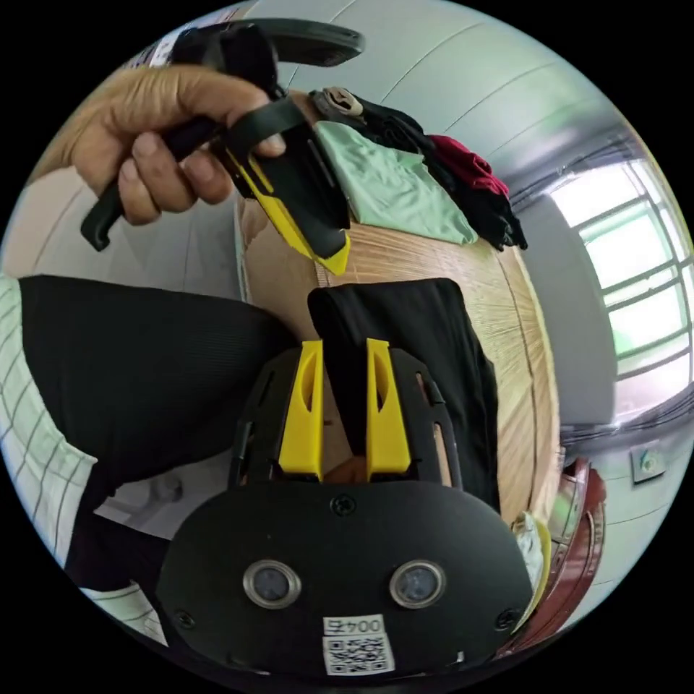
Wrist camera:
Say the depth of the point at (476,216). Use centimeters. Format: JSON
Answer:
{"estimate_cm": 51.9}
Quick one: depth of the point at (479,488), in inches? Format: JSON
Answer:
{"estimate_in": 10.3}
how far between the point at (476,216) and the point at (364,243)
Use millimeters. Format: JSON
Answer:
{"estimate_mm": 589}
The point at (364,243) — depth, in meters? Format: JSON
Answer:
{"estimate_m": 0.263}
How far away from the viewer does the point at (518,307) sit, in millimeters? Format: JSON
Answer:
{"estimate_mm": 665}
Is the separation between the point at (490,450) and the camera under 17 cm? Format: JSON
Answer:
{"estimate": false}
